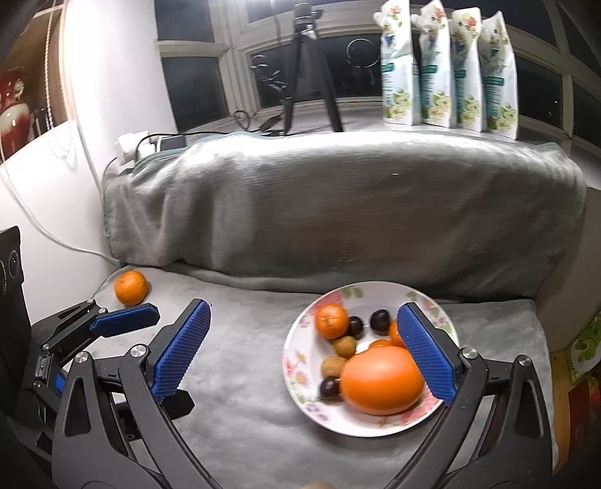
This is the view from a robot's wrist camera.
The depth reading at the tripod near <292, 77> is 262 mm.
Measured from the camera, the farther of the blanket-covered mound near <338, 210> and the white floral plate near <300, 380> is the blanket-covered mound.
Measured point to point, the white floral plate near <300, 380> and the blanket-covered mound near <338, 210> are 173 mm apart.
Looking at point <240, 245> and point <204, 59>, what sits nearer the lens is point <240, 245>.
